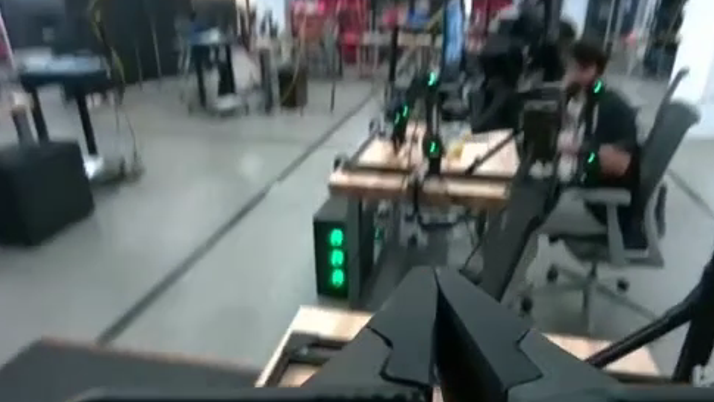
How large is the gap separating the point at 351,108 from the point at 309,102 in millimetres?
537

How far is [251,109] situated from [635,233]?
5.378m

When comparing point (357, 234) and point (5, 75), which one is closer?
point (357, 234)

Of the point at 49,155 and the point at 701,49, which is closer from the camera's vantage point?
the point at 49,155

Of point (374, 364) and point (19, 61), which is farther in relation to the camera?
point (19, 61)

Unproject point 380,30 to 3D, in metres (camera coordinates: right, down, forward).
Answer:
(0.291, -2.026, 5.684)

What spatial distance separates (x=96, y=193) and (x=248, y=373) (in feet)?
8.972

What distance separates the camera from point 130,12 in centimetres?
529.4

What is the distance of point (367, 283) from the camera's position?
2714 millimetres

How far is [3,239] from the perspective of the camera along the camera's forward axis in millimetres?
3300

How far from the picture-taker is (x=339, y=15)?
574.1cm

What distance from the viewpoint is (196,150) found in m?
5.177

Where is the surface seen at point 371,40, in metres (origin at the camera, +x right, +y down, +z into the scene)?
(0.189, -1.923, 5.752)

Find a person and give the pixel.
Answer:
[604,122]

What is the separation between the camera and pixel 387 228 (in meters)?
3.177

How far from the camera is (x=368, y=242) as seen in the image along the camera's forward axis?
8.712 ft

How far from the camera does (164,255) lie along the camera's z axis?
317.0 centimetres

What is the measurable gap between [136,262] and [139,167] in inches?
73.12
